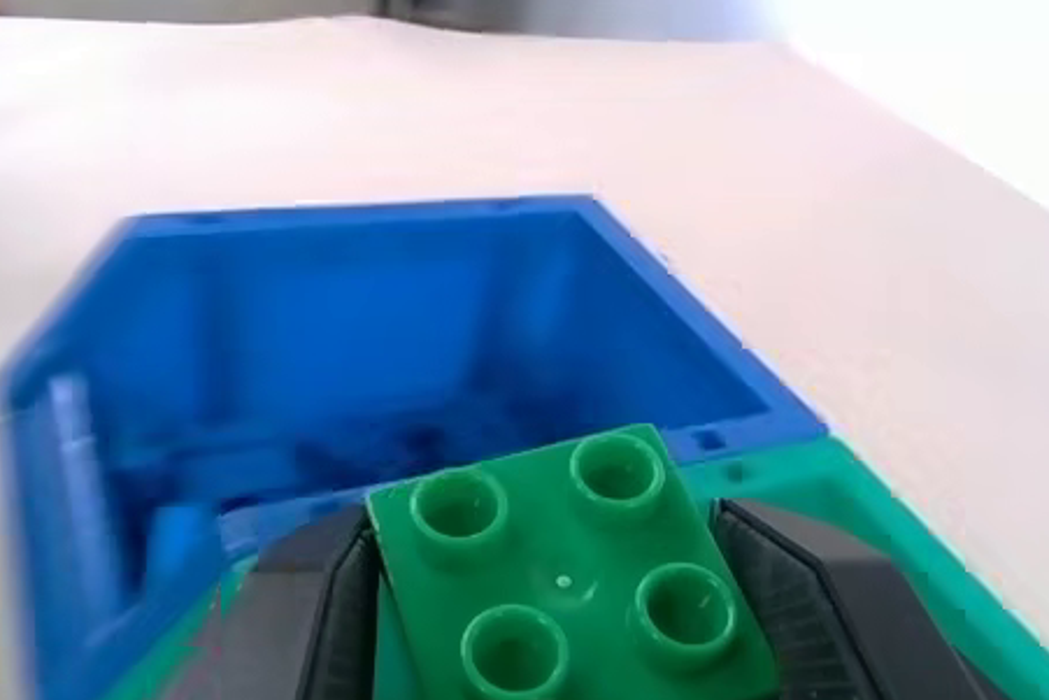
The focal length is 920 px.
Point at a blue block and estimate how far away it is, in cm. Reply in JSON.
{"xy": [236, 373], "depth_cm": 25.8}
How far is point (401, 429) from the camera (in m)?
0.294
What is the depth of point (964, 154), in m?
0.662
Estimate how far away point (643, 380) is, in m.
0.267
